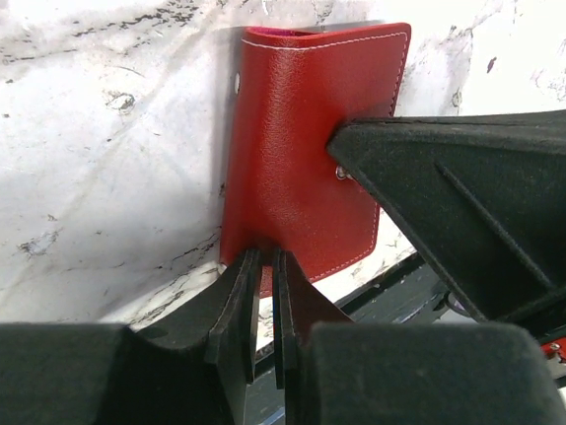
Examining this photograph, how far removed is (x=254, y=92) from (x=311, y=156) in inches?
1.29

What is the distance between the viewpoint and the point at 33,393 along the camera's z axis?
0.100 feet

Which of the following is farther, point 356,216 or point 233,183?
point 356,216

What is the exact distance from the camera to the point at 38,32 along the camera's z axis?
0.082m

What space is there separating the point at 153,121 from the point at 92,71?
0.021m

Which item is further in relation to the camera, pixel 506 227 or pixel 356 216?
pixel 356 216

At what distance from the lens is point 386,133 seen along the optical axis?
0.410 feet

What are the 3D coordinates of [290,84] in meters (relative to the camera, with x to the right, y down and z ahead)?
(0.002, -0.038, 0.115)

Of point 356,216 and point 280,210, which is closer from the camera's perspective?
point 280,210

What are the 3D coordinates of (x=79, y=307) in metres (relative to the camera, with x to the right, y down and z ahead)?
(-0.066, 0.031, 0.124)

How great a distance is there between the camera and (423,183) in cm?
12.4

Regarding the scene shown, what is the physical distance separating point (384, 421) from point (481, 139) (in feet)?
0.335

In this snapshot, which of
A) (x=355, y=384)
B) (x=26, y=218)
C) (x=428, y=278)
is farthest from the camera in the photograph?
(x=428, y=278)

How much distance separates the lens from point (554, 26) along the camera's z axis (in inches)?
10.07

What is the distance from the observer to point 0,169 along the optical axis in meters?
0.090

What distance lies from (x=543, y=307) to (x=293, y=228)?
0.085 meters

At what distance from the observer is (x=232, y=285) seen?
0.362 ft

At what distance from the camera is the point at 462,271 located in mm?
124

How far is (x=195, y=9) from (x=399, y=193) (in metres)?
0.083

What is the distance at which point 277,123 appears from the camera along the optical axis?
0.396 feet

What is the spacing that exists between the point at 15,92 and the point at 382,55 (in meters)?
0.109

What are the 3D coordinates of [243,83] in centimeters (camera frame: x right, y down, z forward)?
(-1.2, -3.9, 11.5)

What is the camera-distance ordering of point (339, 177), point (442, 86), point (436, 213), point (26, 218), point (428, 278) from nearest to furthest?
point (26, 218)
point (436, 213)
point (339, 177)
point (442, 86)
point (428, 278)
